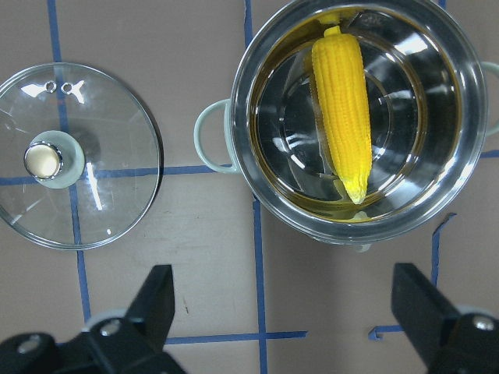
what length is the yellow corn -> 7.4 inches
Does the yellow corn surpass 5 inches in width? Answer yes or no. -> no
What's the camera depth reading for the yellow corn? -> 14.6 inches
